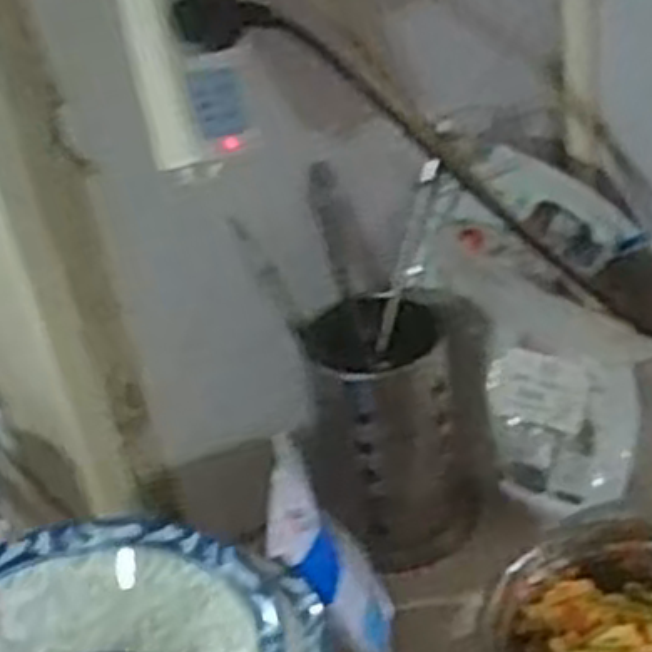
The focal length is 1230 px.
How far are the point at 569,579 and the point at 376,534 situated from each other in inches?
5.87

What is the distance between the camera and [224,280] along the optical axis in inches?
31.31

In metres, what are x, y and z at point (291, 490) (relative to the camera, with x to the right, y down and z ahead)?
(-0.021, 0.100, 0.746)

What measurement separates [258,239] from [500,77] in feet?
0.831

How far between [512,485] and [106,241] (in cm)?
34.0

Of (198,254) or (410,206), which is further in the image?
(410,206)

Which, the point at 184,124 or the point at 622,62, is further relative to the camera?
the point at 622,62

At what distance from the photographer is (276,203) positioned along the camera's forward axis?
80.2 centimetres

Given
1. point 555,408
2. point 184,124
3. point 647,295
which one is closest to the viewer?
point 184,124

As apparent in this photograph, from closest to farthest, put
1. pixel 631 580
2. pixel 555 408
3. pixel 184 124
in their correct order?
pixel 184 124, pixel 631 580, pixel 555 408

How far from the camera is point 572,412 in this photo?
85.1 centimetres

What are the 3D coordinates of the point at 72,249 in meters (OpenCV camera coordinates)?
(-0.150, -0.044, 0.759)

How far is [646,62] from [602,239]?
0.424ft

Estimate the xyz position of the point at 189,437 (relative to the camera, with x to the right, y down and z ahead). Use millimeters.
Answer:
(-93, 77, 850)

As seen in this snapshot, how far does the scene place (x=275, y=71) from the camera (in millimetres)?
794

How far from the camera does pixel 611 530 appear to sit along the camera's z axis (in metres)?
0.787

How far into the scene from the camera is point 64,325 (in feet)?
2.529

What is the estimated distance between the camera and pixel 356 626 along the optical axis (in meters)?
0.756

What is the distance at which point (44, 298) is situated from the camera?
2.488 feet

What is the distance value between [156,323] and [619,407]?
12.29 inches

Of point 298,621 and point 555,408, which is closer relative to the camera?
point 298,621

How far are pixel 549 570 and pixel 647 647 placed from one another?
0.297 ft

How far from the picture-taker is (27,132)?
716 millimetres
